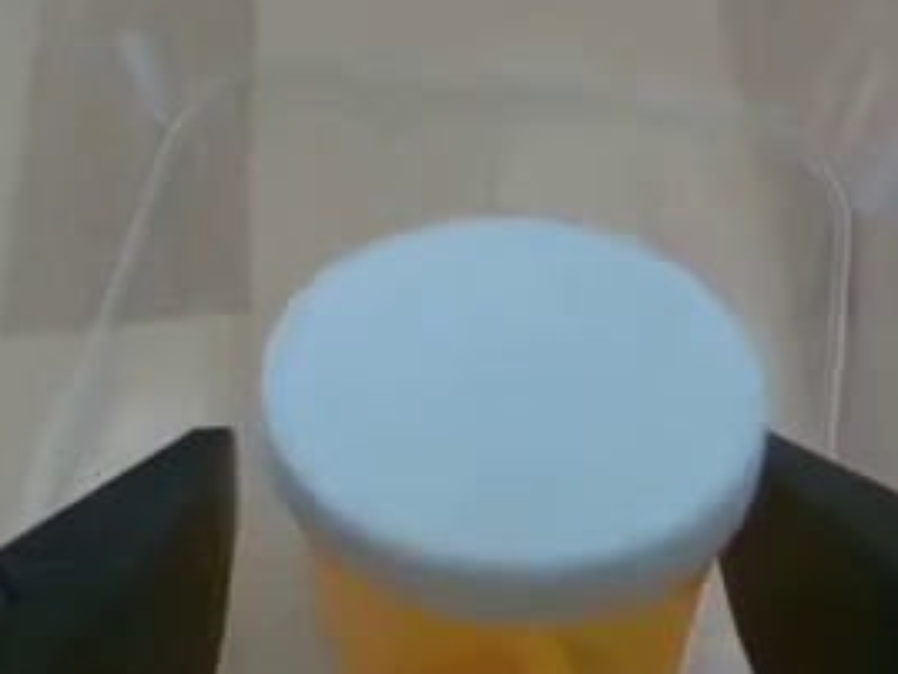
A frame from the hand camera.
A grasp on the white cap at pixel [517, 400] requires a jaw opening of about 4.1 centimeters.
